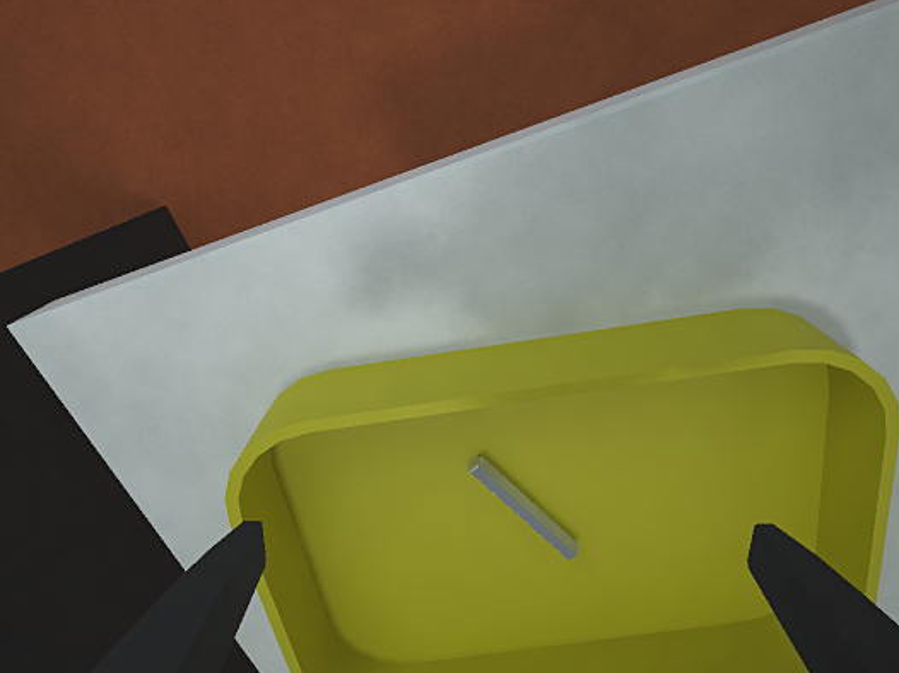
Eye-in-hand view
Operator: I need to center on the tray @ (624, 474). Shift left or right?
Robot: right
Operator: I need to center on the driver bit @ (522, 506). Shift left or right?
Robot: right
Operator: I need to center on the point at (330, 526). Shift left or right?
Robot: left
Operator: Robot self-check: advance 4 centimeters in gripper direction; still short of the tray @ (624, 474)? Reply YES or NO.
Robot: YES.
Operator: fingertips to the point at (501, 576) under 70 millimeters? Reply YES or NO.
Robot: NO.
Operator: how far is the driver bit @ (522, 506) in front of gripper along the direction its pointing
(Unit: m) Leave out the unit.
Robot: 0.094
